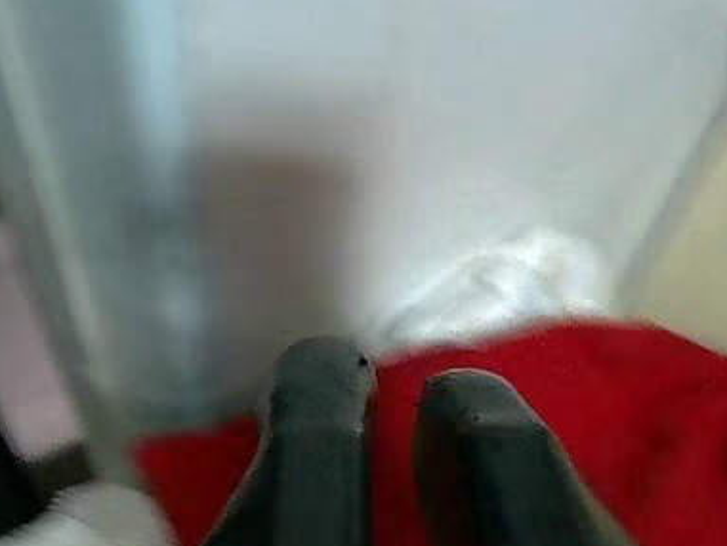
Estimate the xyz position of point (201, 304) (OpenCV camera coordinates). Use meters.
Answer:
(-0.045, 0.009, 0.212)

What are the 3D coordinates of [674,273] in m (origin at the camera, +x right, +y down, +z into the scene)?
(0.140, 0.001, 0.355)

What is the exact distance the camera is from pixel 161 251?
190 millimetres

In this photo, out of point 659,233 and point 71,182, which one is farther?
point 659,233

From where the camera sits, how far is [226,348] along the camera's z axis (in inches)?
9.08

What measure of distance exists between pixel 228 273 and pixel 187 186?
35mm

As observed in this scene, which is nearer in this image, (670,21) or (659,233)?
(670,21)

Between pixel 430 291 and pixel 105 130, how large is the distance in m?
0.139

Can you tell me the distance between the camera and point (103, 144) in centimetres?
16.6

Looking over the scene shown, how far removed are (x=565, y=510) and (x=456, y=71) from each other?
159 mm

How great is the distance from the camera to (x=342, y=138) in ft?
0.653

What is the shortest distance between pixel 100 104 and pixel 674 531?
0.170 metres

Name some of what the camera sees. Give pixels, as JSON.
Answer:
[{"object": "red garment", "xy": [678, 503]}]

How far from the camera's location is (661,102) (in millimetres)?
276

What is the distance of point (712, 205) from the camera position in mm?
326

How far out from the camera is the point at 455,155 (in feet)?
0.758

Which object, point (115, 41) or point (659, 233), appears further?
point (659, 233)

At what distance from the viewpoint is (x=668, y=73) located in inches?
10.48
